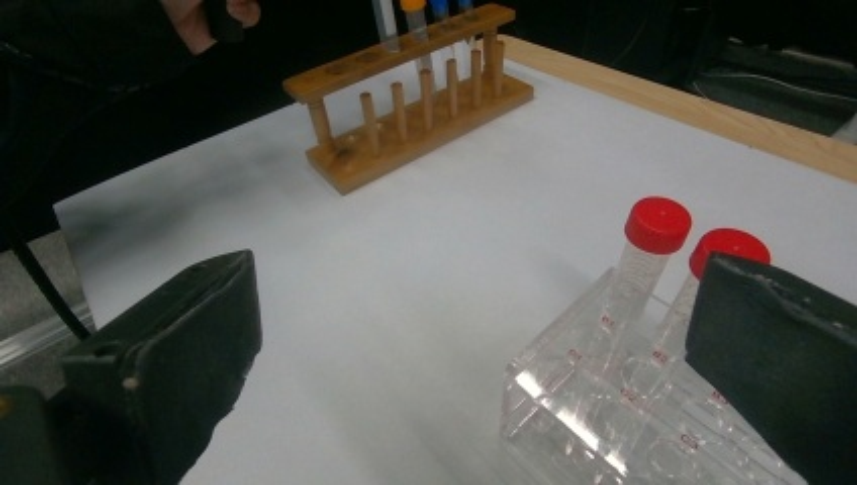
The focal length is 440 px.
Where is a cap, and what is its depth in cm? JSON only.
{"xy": [659, 217], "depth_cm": 15.8}
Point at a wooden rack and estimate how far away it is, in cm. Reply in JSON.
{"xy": [358, 156], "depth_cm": 40.0}
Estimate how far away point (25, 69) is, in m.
0.267
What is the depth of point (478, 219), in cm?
35.0
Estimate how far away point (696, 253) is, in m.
0.150
